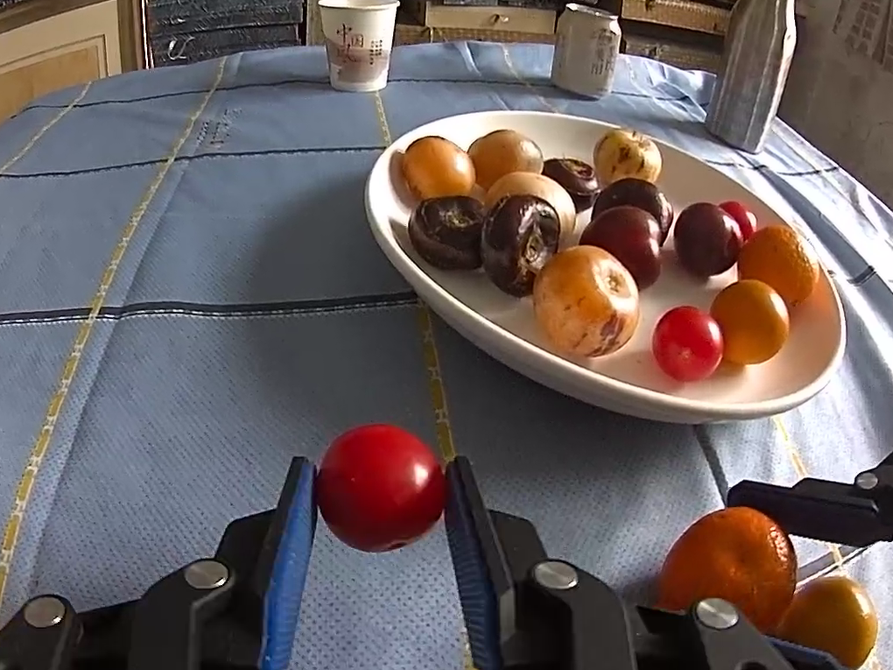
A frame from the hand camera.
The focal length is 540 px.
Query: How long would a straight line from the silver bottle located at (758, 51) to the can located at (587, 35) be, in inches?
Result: 6.8 inches
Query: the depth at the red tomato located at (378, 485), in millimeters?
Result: 110 millimeters
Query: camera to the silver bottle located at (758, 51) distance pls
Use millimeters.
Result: 356 millimeters
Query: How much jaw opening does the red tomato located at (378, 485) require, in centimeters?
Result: 2.8 centimeters
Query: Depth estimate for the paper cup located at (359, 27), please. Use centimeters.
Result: 40.6 centimeters
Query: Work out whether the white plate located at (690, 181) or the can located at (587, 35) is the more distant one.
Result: The can
